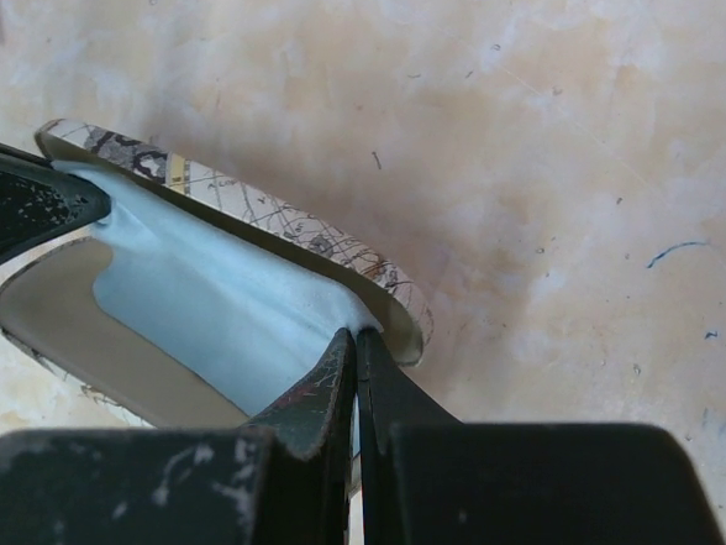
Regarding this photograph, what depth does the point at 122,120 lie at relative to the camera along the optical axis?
0.724 feet

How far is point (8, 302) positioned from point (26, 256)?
74 millimetres

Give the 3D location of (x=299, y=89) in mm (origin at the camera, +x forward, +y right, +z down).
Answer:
(190, -25, -72)

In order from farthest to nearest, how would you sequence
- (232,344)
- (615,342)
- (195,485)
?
(232,344) > (615,342) > (195,485)

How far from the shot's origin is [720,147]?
14.3 centimetres

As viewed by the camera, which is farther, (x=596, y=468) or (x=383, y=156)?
(x=383, y=156)

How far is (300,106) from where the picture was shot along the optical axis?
0.623ft

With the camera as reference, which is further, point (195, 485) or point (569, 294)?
point (569, 294)

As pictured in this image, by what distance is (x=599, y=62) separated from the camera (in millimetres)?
153

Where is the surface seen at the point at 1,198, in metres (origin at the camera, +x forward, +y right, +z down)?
(0.155, -0.115, -0.024)

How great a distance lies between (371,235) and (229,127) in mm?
77

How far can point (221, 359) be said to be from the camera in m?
0.177

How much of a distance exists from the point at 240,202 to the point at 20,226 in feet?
0.269

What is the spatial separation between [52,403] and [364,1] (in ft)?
0.777

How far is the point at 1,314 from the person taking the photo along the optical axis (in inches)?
7.02

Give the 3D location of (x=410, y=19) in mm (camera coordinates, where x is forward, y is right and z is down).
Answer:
(174, 17, -92)

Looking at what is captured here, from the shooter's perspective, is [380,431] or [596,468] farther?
[380,431]

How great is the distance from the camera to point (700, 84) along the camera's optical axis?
0.144 metres

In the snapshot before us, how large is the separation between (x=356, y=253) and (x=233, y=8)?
0.136 m

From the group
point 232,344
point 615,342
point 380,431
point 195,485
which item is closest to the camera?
point 195,485

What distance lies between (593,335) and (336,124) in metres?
0.119

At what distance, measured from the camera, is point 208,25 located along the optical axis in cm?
20.3

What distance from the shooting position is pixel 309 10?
0.614 ft
